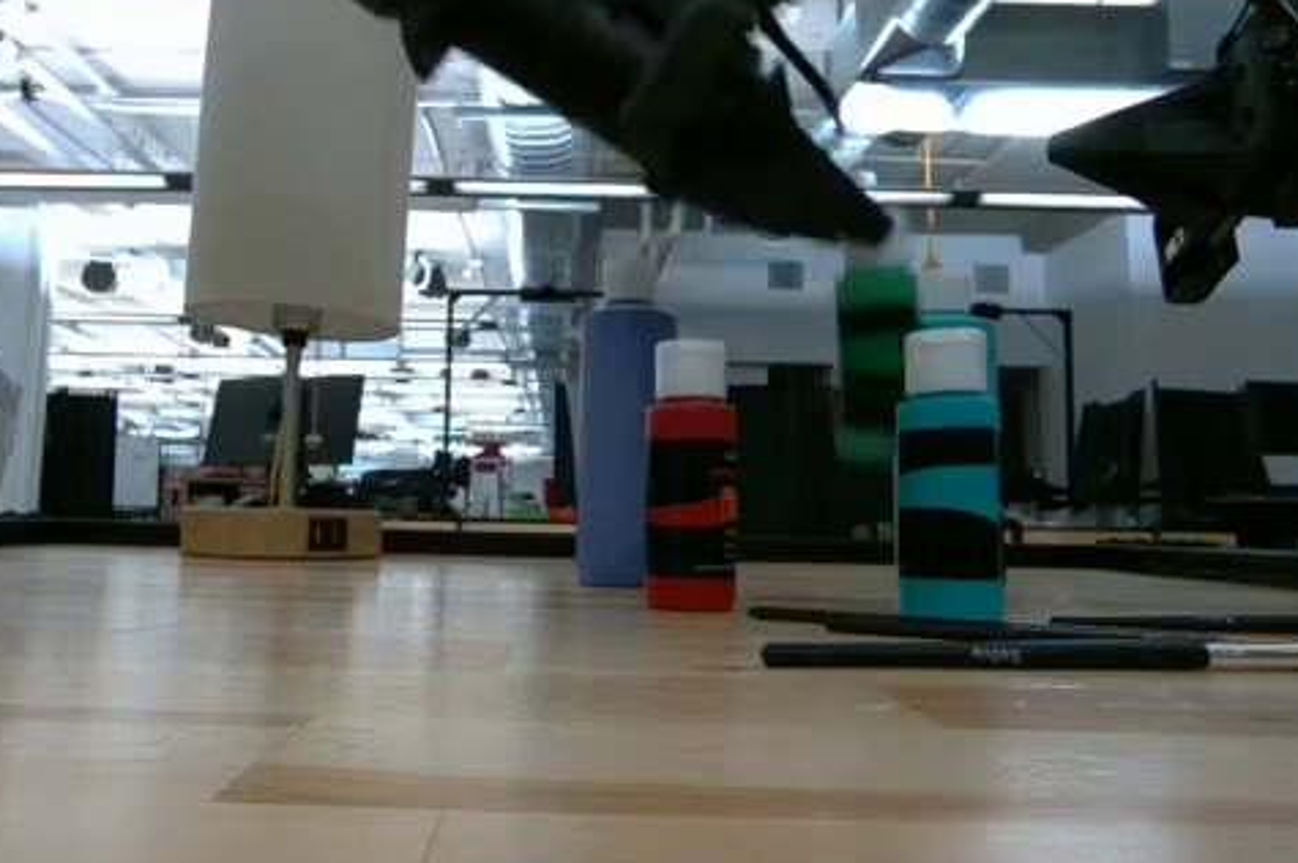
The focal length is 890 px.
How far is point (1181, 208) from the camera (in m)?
0.39
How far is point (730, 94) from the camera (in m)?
0.33
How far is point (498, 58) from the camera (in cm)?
37.3
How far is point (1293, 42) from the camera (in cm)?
39.0
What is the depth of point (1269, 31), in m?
0.40
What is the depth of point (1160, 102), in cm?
38.5
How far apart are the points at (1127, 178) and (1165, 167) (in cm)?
1.6
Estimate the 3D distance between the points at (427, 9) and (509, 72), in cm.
4.1
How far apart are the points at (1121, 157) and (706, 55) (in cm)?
22.4
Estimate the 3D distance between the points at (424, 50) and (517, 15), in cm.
4.7
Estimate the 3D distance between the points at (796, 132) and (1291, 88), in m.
0.20
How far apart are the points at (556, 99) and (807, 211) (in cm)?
11.0
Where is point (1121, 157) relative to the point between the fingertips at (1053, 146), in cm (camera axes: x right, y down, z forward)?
1.9, 1.1, -1.9
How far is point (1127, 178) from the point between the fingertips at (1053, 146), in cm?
3.4
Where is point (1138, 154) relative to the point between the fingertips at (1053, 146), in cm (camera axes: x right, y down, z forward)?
2.3, 1.1, -2.4
